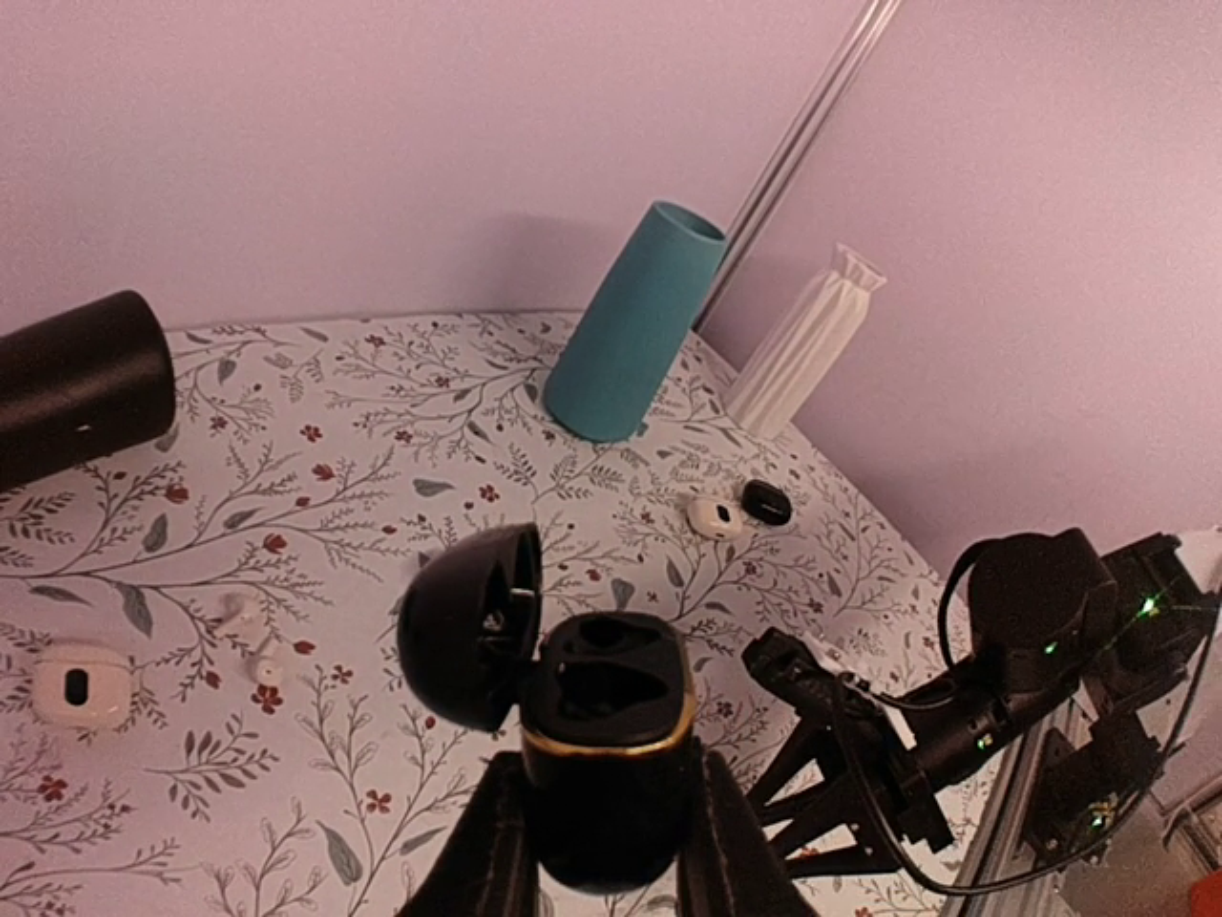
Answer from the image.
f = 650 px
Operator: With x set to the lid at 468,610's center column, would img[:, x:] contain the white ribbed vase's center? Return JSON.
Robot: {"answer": "yes"}
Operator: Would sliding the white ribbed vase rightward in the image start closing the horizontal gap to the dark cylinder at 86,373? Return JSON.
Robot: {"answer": "no"}
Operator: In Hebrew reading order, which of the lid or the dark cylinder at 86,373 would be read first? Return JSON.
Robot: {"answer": "the lid"}
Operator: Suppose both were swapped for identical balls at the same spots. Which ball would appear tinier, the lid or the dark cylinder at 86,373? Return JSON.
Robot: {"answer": "the dark cylinder"}
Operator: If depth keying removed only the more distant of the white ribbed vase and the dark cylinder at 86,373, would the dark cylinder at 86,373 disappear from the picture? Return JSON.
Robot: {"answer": "no"}
